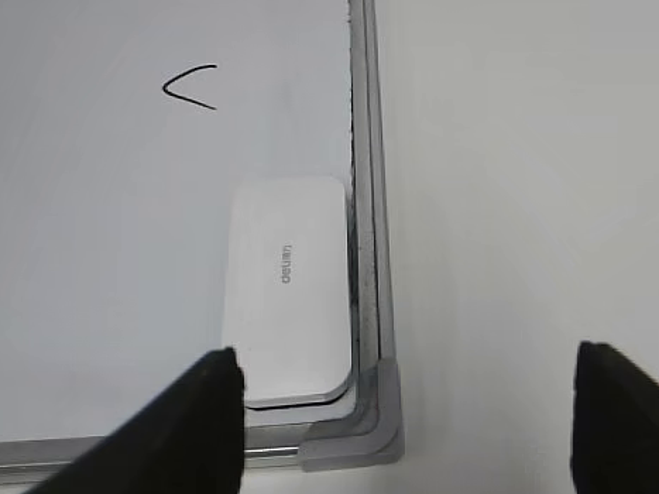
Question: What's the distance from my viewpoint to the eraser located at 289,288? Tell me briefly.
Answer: It's roughly 13.7 in from the lens.

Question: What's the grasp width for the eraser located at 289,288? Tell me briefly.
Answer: 2.5 in or so.

